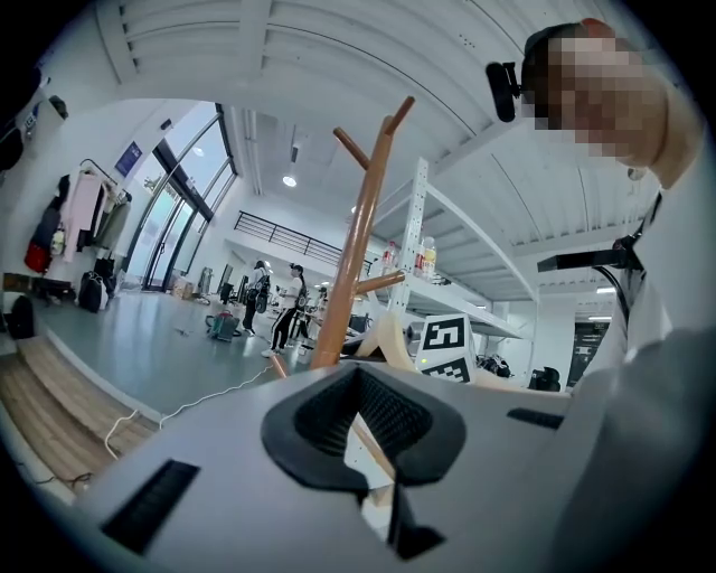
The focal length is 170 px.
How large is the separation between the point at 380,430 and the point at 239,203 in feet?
20.940

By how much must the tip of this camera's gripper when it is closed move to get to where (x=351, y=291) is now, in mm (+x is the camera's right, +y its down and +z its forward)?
(-16, -45, 97)

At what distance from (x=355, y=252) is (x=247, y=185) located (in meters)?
6.347

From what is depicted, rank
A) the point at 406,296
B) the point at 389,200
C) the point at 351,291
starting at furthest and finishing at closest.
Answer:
the point at 389,200 → the point at 406,296 → the point at 351,291

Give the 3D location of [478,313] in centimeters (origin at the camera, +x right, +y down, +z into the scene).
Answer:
(55.5, 13.4, 68.1)

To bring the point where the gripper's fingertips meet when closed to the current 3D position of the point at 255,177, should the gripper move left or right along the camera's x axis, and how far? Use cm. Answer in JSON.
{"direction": "left", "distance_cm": 310.1}

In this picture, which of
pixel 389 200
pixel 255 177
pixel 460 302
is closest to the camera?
pixel 460 302

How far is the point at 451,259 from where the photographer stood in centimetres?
114.1

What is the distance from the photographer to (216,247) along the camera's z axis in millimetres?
4206

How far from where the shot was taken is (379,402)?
0.082 m

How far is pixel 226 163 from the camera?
316.4cm

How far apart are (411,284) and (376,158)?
364mm

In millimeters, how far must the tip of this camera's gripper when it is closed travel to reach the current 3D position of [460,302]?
659

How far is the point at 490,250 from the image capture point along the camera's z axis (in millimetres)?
834

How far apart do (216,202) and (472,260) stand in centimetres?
567.1

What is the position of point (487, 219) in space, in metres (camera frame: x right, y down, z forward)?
(1.769, -0.898, 1.907)

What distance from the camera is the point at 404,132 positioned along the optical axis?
1.163 metres

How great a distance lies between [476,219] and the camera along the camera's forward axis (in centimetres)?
198.5

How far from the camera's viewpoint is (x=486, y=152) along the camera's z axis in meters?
0.923

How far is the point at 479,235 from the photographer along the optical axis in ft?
2.419

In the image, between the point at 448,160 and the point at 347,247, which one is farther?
the point at 448,160

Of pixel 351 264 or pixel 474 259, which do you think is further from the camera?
pixel 474 259

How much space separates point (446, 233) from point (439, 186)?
120.9cm

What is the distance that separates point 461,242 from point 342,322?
0.990 metres

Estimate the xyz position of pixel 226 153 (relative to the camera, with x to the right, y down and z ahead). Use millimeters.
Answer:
(-3327, -3319, 2951)

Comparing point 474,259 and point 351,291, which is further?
point 474,259
